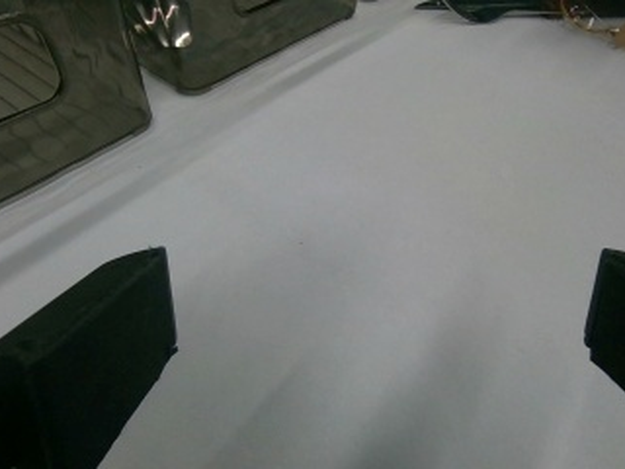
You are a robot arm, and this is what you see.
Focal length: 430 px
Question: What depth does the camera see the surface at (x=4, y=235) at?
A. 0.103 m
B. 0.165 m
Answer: B

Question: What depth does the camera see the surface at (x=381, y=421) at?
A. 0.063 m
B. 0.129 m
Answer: B

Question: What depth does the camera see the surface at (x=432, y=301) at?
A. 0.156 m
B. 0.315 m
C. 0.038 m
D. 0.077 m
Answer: A

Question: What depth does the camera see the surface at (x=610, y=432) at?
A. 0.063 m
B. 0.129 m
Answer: B

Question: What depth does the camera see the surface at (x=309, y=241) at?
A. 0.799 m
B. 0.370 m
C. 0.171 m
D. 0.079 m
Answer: C

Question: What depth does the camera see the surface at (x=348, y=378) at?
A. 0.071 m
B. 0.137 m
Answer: B

